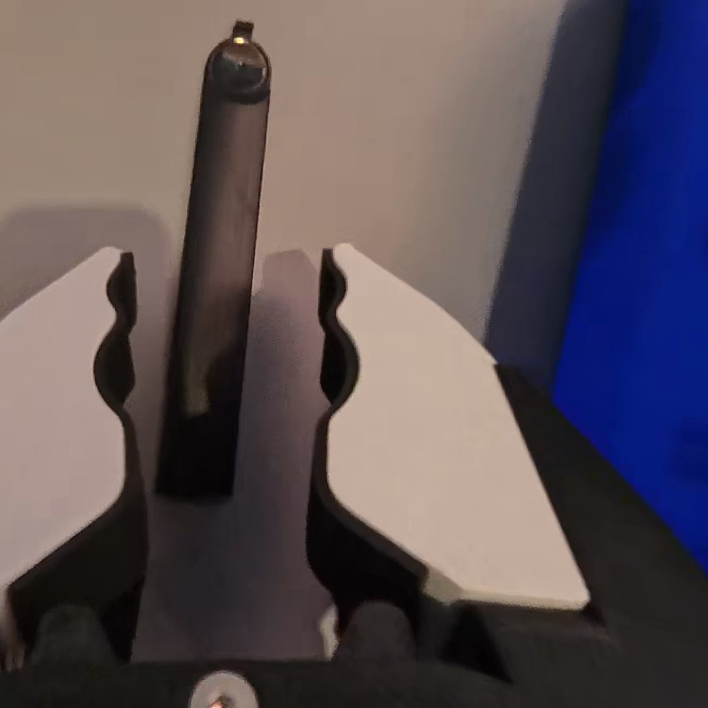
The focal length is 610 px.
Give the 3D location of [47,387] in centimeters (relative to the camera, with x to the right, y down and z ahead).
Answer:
(-4.6, 0.5, 8.3)

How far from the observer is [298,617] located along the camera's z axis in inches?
6.50

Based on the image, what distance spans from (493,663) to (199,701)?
2.8 cm

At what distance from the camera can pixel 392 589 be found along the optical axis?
7.3 cm

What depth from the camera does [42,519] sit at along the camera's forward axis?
67 millimetres

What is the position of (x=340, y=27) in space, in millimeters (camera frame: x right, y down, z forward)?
(-6, -101, 180)

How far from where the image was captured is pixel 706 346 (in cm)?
14.2

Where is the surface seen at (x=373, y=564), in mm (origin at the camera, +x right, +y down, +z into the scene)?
(1, 23, 73)

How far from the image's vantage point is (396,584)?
7.2 cm

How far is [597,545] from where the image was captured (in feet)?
0.254

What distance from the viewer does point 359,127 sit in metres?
0.180

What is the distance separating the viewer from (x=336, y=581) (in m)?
0.080

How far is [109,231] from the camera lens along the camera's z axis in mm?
153
